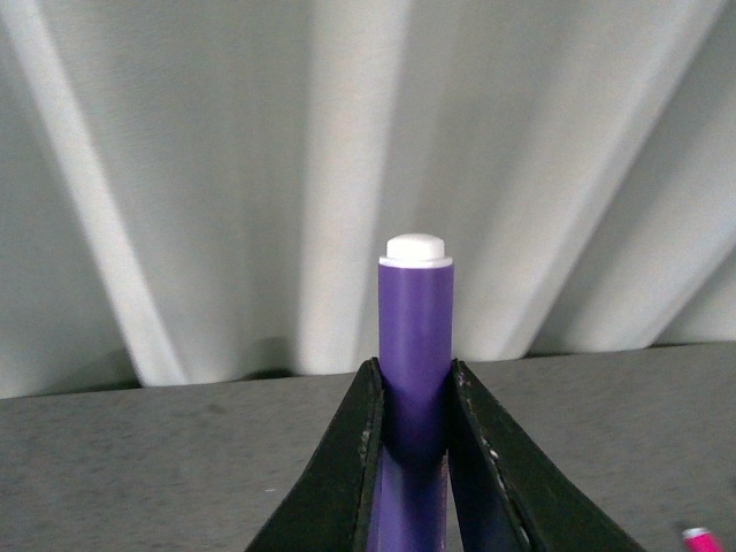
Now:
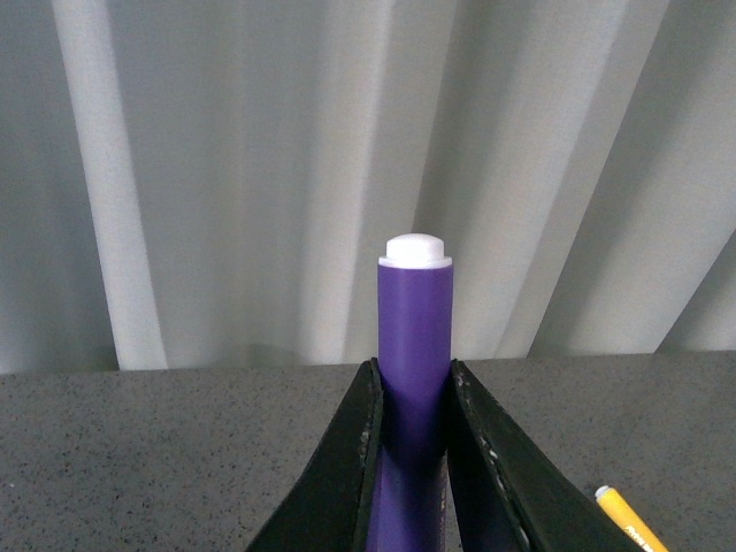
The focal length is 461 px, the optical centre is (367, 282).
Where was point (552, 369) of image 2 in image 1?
[689, 348]
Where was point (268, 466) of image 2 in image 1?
hidden
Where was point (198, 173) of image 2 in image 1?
[415, 211]
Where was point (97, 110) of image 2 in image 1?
[350, 176]
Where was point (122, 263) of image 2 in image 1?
[338, 296]
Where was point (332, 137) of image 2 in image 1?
[547, 167]
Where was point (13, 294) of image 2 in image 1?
[228, 321]
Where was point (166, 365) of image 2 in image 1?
[353, 367]
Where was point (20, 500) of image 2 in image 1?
hidden
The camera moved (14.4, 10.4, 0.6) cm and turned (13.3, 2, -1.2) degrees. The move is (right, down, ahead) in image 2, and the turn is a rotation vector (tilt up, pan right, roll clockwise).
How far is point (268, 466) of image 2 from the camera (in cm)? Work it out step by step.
Same point in image 1: hidden, so can't triangulate
Depth ≈ 32.7 cm
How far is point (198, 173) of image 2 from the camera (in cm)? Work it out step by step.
Same point in image 1: (415, 211)
Lens distortion: small
Without the rotation = (415, 211) rotated by (-13.3, -2, 1.2) degrees = (399, 320)
Parallax in x = 399 - 198 = 201 px
Pixels from centre = 399 - 367 = 32 px
Depth = (focal length × move right - pixels from centre × move ahead) / parallax = (461 × 14.4 - 32 × 0.6) / 201 = (6638.4 - 19.2) / 201 = 6619.2 / 201 = 32.9 cm
